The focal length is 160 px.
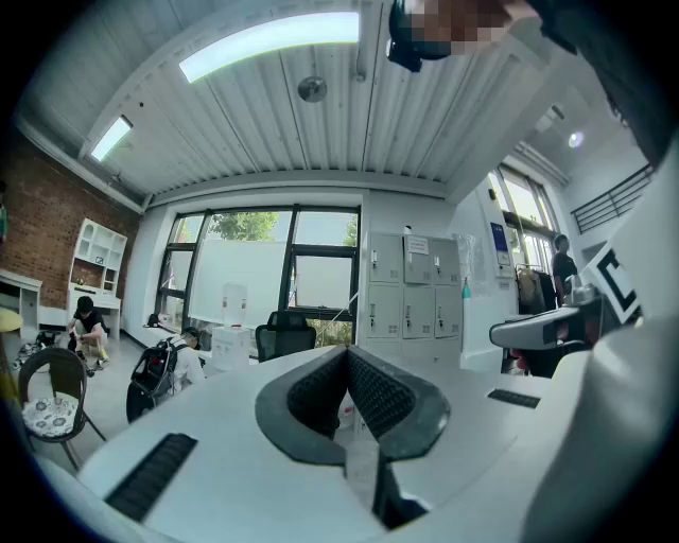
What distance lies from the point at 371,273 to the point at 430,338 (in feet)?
2.379

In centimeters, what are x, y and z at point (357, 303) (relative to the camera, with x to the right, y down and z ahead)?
(18.1, 38.9, 184.9)

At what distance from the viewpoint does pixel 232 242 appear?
6.955ft

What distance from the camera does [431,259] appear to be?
4.184ft

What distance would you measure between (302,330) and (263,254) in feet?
4.207

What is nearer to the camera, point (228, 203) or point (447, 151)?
point (447, 151)

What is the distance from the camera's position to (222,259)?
2.065m

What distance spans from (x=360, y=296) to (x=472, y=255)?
145.9cm

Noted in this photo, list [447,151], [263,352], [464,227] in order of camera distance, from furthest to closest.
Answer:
1. [464,227]
2. [447,151]
3. [263,352]

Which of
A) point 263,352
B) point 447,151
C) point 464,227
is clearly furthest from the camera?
point 464,227

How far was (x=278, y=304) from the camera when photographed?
6.071 ft

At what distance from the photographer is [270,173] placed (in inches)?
72.92

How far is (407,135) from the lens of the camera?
128.8 centimetres

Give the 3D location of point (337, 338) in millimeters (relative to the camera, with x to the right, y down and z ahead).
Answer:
(-46, 859, 1925)

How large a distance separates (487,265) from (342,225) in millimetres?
1991

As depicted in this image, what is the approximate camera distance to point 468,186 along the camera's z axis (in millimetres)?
1521

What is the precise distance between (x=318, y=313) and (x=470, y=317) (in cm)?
158.8

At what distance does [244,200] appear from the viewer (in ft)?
6.716

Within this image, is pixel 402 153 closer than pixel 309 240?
Yes

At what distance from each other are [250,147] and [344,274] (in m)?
1.958

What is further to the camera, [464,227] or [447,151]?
[464,227]

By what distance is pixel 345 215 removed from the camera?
2.190m

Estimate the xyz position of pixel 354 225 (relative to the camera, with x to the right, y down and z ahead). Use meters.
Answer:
(0.183, -0.629, 2.155)
